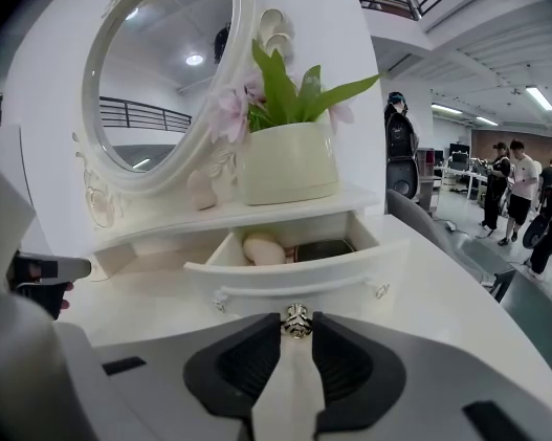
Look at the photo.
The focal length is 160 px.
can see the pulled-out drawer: YES.
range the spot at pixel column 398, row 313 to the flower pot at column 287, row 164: 6.9 inches.
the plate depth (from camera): Not in view.
